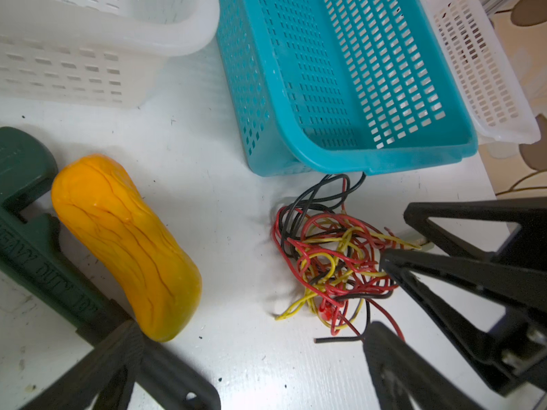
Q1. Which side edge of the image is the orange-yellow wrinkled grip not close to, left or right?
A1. Right.

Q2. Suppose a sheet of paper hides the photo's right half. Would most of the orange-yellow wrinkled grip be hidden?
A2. No.

